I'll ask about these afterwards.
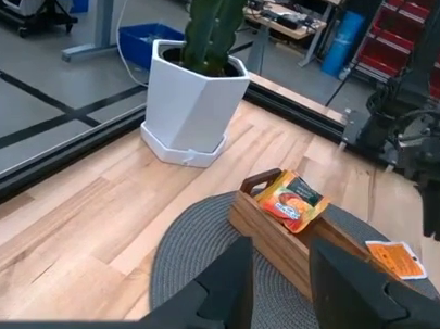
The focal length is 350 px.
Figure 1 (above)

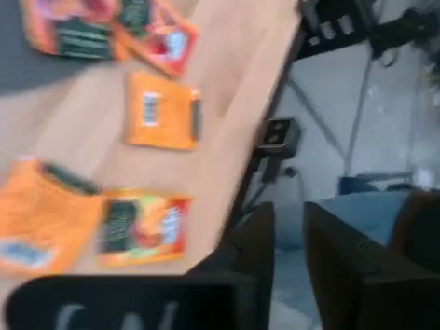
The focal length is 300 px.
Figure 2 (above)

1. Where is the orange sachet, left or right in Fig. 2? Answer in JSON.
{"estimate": "left"}
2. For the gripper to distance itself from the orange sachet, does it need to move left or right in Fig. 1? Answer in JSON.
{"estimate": "left"}
